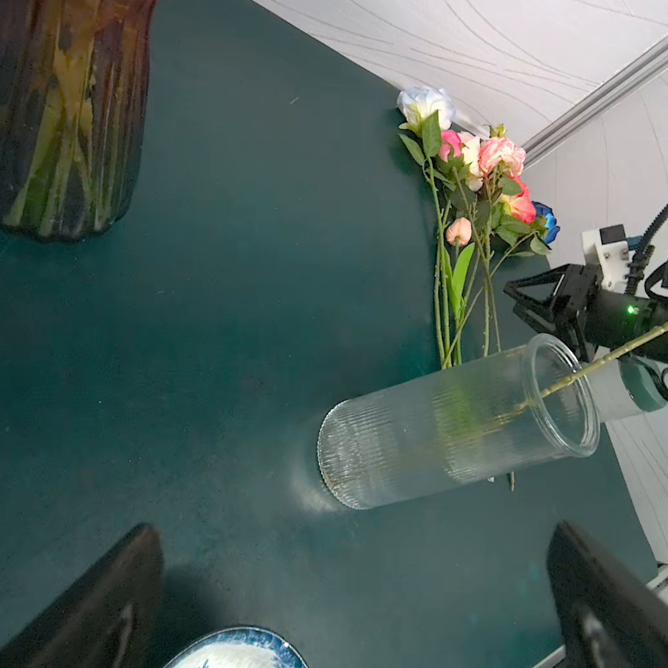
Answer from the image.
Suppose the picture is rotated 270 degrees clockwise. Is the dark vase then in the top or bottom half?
bottom
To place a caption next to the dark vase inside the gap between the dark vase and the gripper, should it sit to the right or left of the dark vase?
right
